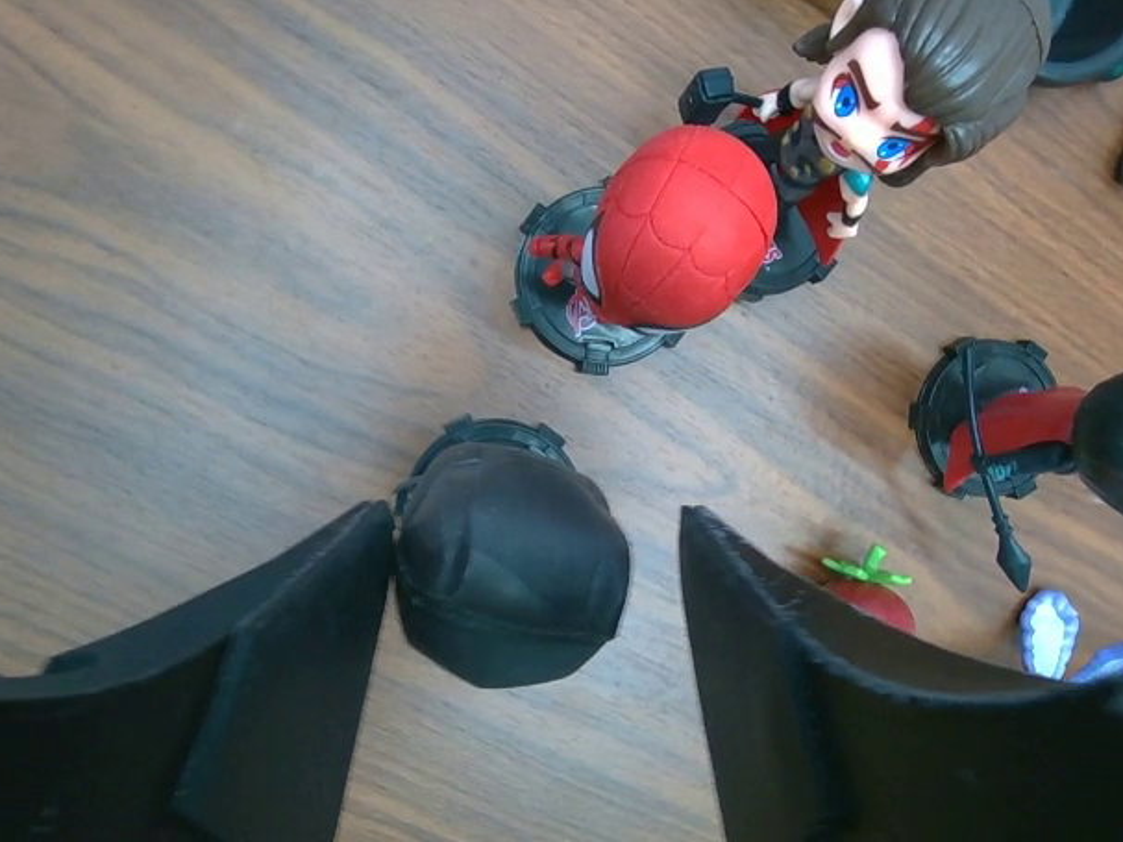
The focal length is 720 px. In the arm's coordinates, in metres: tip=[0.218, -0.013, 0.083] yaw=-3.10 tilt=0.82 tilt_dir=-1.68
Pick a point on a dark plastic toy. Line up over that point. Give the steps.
Dark plastic toy: at (515, 563)
Spot straight below the gripper: (534, 522)
Error right in the picture ≈ -0.006 m
Error up in the picture ≈ -0.002 m
Picture right, in the arm's axes = (cos(yaw), sin(yaw)) = (cos(-3.10), sin(-3.10)) = (-0.999, -0.042)
Picture up, in the arm's axes = (-sin(yaw), cos(yaw)) = (0.042, -0.999)
Move = error right × picture right + error up × picture up = -0.006 × (-0.999, -0.042) + (-0.002) × (0.042, -0.999) = (0.006, 0.002) m
Goal = tip + move = (0.218, -0.013) + (0.006, 0.002) = (0.224, -0.011) m
Length of the move = √(0.006² + 0.002²) = 0.006 m
Lined up already (within 0.02 m)? 0.006 < 0.02, so yes
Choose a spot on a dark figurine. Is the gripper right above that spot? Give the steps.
Dark figurine: at (992, 417)
Spot straight below the gripper: (534, 522)
Error right in the picture ≈ 0.149 m
Error up in the picture ≈ 0.018 m
Picture right, in the arm's axes = (cos(yaw), sin(yaw)) = (cos(-3.10), sin(-3.10)) = (-0.999, -0.042)
Picture up, in the arm's axes = (-sin(yaw), cos(yaw)) = (0.042, -0.999)
Move = error right × picture right + error up × picture up = 0.149 × (-0.999, -0.042) + 0.018 × (0.042, -0.999) = (-0.148, -0.024) m
Goal = tip + move = (0.218, -0.013) + (-0.148, -0.024) = (0.070, -0.037) m
Length of the move = √((-0.148)² + (-0.024)²) = 0.150 m
Lined up (within 0.02 m)? 0.150 ≥ 0.02, so no
